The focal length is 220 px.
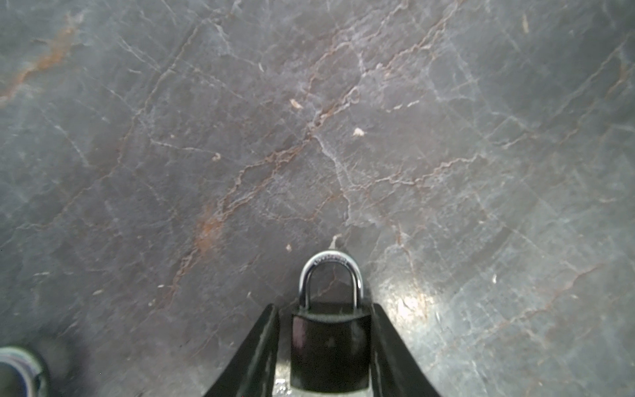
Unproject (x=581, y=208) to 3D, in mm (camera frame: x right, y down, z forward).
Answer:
(116, 7, 99)

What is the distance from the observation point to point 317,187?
98mm

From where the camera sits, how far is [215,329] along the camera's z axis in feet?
0.322

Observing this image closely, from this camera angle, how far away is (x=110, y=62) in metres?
0.097

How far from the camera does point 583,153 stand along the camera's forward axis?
0.099m

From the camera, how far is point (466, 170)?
0.098 m

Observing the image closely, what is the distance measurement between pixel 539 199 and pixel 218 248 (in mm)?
144

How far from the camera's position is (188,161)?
9.8 cm

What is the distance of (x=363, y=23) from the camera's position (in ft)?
0.321

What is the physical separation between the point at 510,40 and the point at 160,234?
17.5cm

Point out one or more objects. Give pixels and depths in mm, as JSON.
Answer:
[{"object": "silver shackle", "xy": [331, 265], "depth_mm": 98}, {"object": "black padlock", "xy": [330, 346], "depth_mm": 82}]

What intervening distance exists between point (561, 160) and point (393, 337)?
0.104 metres

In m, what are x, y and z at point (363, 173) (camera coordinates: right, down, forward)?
(0.019, -0.008, 0.098)

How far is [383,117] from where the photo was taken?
9.8 centimetres

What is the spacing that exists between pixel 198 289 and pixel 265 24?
0.113 meters
